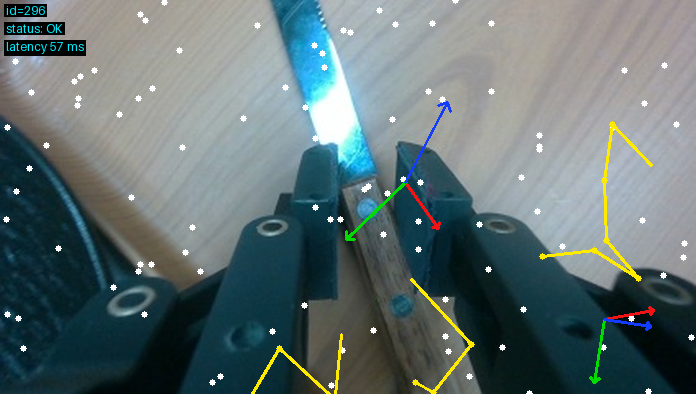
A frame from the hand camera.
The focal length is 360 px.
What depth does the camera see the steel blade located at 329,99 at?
137 millimetres.
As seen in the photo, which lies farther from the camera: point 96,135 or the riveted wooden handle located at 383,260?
Point 96,135.
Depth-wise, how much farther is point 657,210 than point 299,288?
64 millimetres.
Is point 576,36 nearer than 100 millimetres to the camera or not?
No.
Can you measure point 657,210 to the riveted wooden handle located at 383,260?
104 millimetres.
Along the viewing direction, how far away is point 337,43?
139 millimetres.
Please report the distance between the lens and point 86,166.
136 millimetres.
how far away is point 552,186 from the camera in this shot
130 millimetres.
